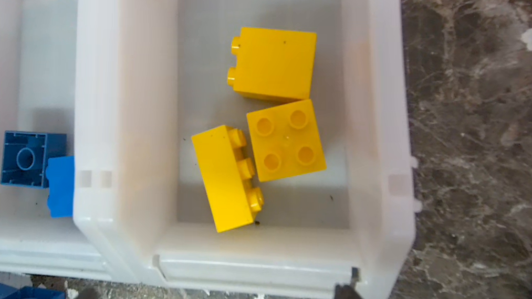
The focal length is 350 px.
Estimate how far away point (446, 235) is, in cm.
18.5
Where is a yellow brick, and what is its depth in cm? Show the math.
Pixel: (271, 75)
Edges: (236, 60), (312, 69)
Size in the image = √((312 - 236)² + (69 - 60)²) = 77 px
Physical size ≈ 3.8 cm
Depth = focal length × physical size / size in the image = 350 × 3.8 / 77 = 17.3 cm
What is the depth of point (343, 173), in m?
0.20
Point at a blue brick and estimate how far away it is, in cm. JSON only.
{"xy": [58, 164], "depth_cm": 20.3}
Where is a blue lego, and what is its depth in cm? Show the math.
Pixel: (30, 147)
Edges: (30, 186), (36, 133)
Size in the image = √((36 - 30)² + (186 - 133)²) = 53 px
Physical size ≈ 3.3 cm
Depth = focal length × physical size / size in the image = 350 × 3.3 / 53 = 21.8 cm
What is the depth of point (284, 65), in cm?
17.7
